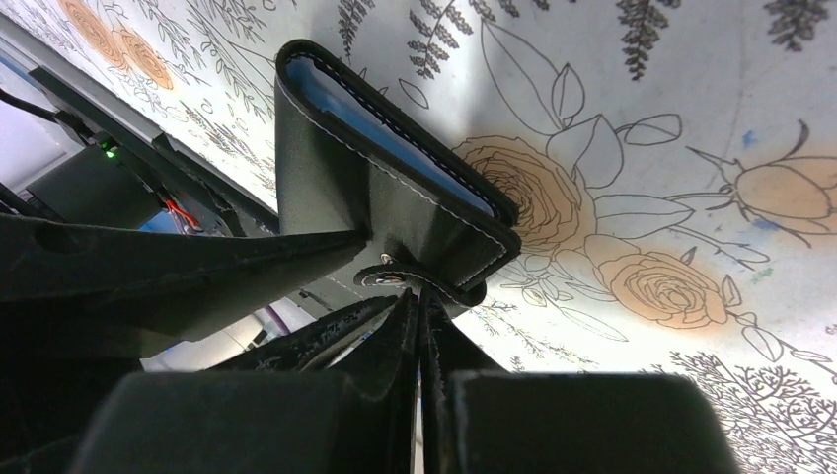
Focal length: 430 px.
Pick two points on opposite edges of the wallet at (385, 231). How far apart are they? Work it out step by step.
Physical size ~ 8.0 cm
Edges: (275, 141), (476, 305)
Apparent size = sqrt((476 - 275)**2 + (305 - 141)**2) = 259 px
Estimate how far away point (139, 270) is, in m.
0.091
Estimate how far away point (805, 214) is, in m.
0.068
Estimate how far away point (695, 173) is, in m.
0.074
